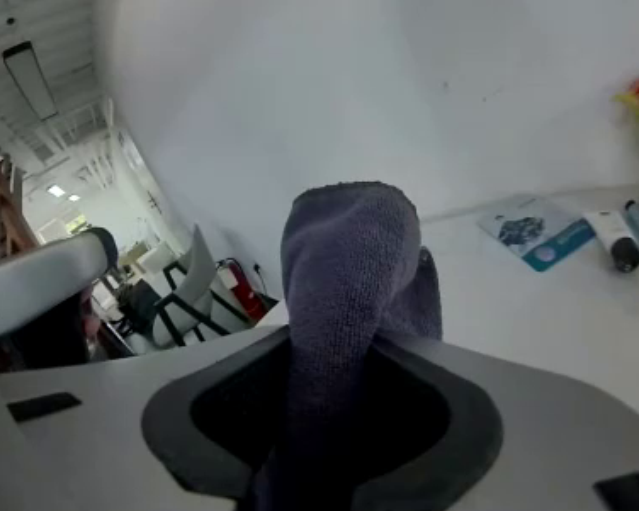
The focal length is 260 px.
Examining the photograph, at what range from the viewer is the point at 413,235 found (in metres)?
0.108

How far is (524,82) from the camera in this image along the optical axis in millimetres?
246

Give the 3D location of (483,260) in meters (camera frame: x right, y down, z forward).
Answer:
(0.220, 0.014, 0.316)

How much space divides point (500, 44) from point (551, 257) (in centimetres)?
29.3

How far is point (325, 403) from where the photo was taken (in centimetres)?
9.0

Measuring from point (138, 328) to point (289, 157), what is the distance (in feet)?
8.844

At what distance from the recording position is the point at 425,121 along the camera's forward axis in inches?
15.14

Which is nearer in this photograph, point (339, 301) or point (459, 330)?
point (339, 301)

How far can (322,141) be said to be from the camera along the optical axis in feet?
1.871

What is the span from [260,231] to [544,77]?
110.0 centimetres

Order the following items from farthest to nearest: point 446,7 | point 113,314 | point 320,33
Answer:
point 113,314 → point 320,33 → point 446,7

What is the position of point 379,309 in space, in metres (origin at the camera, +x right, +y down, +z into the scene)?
(0.023, 0.021, 0.098)

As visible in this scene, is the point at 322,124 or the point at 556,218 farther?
the point at 322,124

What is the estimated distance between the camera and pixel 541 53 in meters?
0.206

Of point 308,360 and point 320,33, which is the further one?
point 320,33

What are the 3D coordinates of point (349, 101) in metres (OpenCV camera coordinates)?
(0.059, -0.306, 0.450)

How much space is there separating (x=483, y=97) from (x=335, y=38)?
287 mm

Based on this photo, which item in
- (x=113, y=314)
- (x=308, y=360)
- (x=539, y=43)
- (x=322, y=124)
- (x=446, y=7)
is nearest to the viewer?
(x=308, y=360)

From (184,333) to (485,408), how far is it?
4.734ft

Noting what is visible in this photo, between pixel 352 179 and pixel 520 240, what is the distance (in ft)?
1.270

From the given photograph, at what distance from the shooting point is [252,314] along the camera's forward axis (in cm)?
188.9

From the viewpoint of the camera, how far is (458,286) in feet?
1.018

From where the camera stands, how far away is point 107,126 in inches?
104.32
